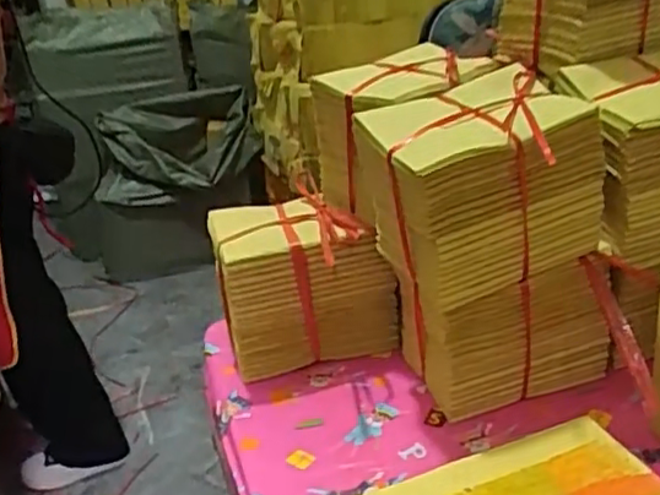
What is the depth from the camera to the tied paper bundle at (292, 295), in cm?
74.7
